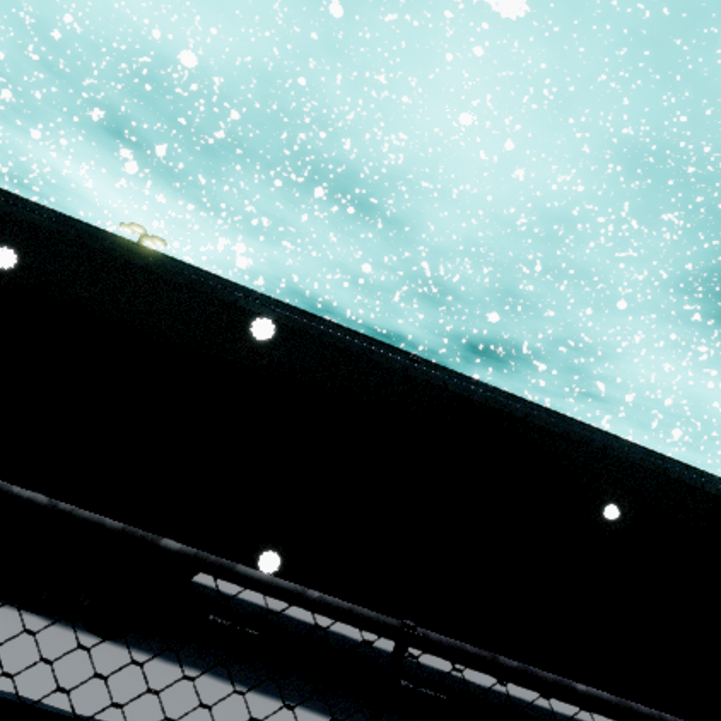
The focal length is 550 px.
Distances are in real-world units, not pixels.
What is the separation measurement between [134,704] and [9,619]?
1.59m

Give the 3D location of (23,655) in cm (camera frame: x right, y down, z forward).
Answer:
(-267, 239, 477)

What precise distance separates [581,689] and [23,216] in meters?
6.72

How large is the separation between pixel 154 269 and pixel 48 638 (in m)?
3.60

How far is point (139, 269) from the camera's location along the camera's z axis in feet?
20.3

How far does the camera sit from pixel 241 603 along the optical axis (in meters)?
7.90

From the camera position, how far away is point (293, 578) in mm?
5638

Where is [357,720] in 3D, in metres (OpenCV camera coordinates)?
(0.02, 3.66, 5.54)

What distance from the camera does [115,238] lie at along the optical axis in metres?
6.27

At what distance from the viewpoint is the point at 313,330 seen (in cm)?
608

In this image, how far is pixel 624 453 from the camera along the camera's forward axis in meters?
5.89

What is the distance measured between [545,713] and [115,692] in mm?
6105

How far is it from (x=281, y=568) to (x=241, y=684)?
1131 millimetres

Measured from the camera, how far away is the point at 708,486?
19.2 ft

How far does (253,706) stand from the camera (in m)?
5.12

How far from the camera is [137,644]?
221 inches

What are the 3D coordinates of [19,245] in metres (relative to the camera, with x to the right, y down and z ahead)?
(-3.47, -1.19, 6.20)
